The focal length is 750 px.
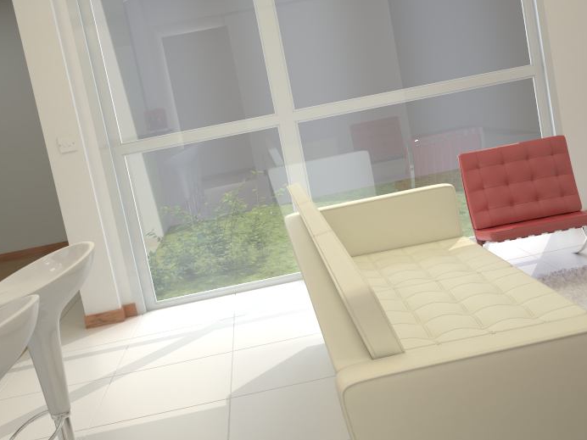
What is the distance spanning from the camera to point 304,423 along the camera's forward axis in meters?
3.29

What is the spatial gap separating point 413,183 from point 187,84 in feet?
6.08

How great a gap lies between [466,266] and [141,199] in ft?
9.25

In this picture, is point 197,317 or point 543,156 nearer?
point 543,156

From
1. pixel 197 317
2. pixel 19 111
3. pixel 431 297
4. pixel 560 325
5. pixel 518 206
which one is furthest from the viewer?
pixel 19 111

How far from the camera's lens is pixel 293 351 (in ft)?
13.8

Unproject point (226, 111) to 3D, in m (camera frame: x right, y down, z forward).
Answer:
(-0.49, -0.80, 5.54)

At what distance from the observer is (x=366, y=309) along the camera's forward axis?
1810 millimetres

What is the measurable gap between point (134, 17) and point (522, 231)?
310cm

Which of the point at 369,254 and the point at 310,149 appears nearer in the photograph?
the point at 369,254

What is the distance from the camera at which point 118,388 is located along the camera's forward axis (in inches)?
165

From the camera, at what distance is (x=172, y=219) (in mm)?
5639

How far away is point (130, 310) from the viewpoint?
5.65 m

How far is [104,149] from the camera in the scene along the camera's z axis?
546 centimetres

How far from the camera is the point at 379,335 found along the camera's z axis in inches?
71.7

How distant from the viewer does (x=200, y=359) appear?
14.4ft

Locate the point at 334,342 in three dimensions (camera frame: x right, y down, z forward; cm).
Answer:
(11, 32, 200)

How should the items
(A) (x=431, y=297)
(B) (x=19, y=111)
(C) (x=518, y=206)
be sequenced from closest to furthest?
(A) (x=431, y=297), (C) (x=518, y=206), (B) (x=19, y=111)

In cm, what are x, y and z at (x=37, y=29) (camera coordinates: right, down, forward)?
(-178, -133, 521)

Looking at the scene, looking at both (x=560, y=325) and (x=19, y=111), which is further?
(x=19, y=111)

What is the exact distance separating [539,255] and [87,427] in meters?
3.13

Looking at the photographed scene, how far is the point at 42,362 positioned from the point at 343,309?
1.11 meters

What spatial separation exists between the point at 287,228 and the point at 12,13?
6826mm
